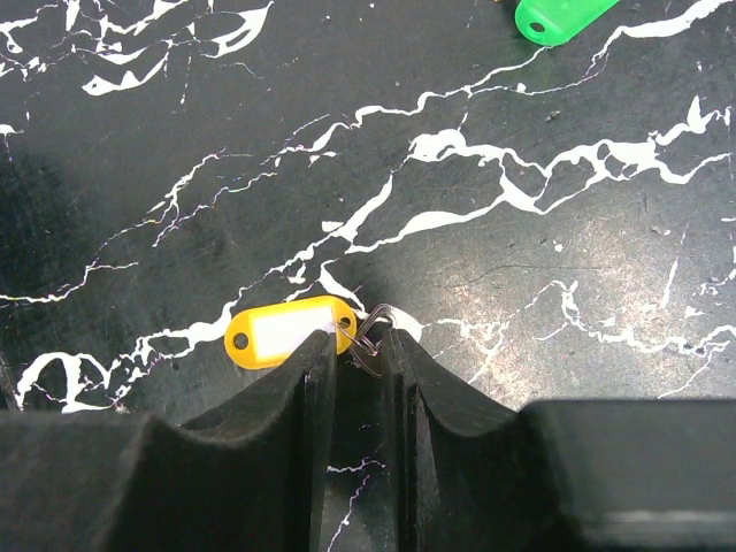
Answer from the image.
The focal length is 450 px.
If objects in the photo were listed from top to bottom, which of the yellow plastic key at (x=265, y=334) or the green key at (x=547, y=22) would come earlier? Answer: the green key
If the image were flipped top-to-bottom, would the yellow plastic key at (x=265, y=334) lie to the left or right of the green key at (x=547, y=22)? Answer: left
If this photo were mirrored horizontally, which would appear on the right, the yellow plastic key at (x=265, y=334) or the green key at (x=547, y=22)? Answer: the yellow plastic key
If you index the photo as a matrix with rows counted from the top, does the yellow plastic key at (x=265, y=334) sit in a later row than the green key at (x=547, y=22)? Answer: yes
